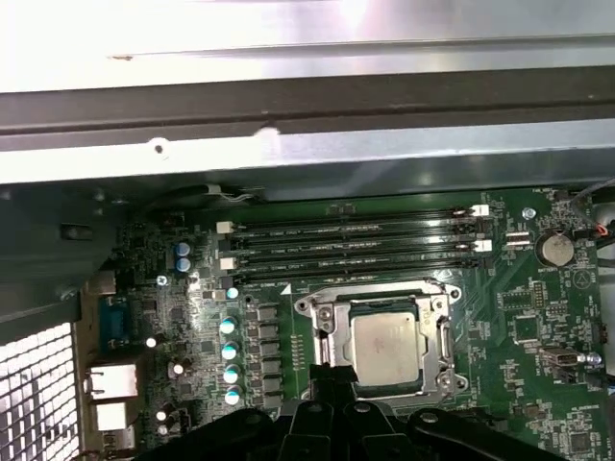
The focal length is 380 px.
Distance of pixel (215,167) relative to the cpu cover at (322,331)? A rough figure will do.
17 cm

From the camera, how far is pixel (392,46)? A rough figure will do.
26 cm

Pixel (129,416) — depth? A rough figure will do.
20 cm

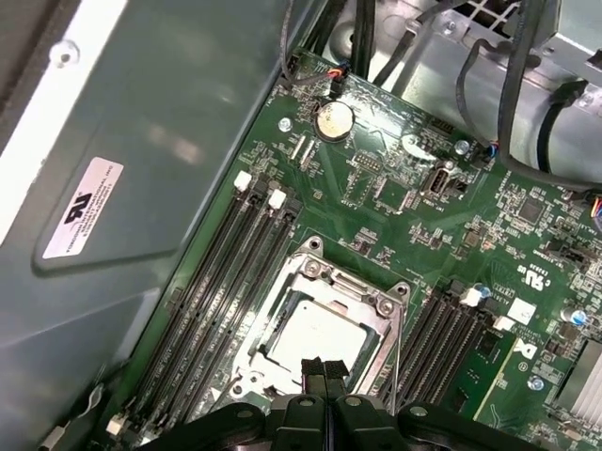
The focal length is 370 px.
Distance of pixel (130,271) relative to the case wall at (114,188)? A rough figure will do.
6 cm

From the camera, how far is pixel (130,271)? A rough figure will do.
16 cm

The case wall at (114,188) — depth? A rough figure will do.
11 cm

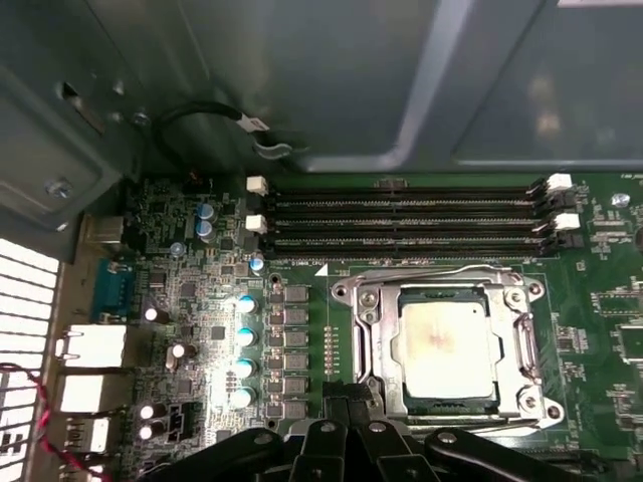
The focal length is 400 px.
Distance of pixel (614,49) relative to the cpu cover at (378,335)? A rough figure will do.
14 cm

From the camera, how far is the cpu cover at (378,335)? A rough figure will do.
18 cm

Pixel (97,42) — depth? A rough figure will do.
12 cm

